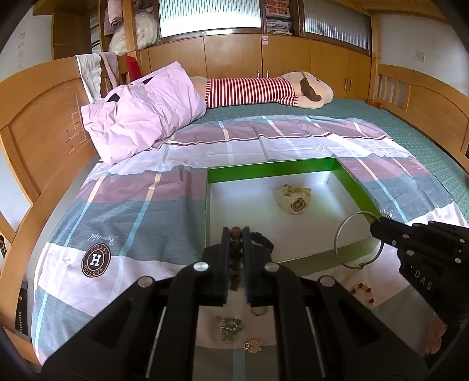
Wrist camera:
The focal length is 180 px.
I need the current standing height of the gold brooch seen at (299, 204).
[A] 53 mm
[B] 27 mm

B

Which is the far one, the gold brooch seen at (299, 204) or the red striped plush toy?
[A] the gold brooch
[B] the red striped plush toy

B

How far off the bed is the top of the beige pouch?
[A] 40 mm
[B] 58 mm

A

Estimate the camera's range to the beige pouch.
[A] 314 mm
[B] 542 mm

A

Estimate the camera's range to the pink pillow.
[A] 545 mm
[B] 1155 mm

A

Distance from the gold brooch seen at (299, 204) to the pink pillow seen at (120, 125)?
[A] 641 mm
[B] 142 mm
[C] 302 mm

A

